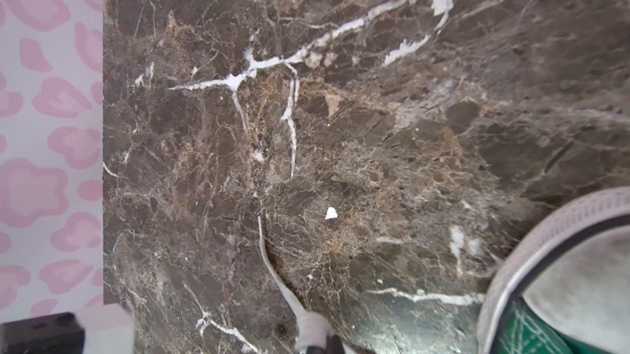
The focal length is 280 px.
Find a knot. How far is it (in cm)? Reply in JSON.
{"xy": [308, 332], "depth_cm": 20.3}
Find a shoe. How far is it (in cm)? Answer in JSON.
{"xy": [600, 315], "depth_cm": 10.0}
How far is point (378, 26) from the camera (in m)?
0.177
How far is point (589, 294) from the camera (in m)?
0.102
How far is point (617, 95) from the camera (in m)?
0.124
